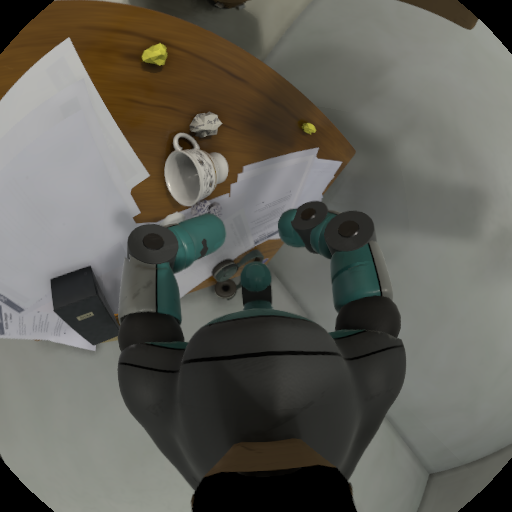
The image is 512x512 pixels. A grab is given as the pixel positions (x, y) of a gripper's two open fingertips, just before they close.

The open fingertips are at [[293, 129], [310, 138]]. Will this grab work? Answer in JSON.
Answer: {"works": false, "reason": "slips"}

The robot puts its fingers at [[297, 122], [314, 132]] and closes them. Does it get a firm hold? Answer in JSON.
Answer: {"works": true}

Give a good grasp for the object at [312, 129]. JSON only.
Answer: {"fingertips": [[301, 135], [312, 118]]}

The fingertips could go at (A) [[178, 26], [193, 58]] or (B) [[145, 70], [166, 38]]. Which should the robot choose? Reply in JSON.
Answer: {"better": "B", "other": "misses"}

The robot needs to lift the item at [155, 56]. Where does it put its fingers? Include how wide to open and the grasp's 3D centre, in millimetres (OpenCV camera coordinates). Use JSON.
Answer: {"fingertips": [[153, 35], [155, 75]], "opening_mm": 47, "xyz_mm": [-98, -192, 98]}

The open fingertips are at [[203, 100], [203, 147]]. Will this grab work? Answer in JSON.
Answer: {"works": false, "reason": "blocked"}

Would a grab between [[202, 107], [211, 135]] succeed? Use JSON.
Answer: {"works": true}

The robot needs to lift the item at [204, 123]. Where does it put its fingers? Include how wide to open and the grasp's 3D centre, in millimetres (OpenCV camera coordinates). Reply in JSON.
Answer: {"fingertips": [[188, 115], [218, 131]], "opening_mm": 53, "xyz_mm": [-65, -168, 204]}

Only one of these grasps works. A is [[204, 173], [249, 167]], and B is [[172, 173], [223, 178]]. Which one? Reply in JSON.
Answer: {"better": "B", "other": "finger_hits_object"}

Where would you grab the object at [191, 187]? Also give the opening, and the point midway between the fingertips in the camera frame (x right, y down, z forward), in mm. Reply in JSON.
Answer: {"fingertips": [[181, 207], [203, 148]], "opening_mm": 89, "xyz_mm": [-81, -94, 223]}

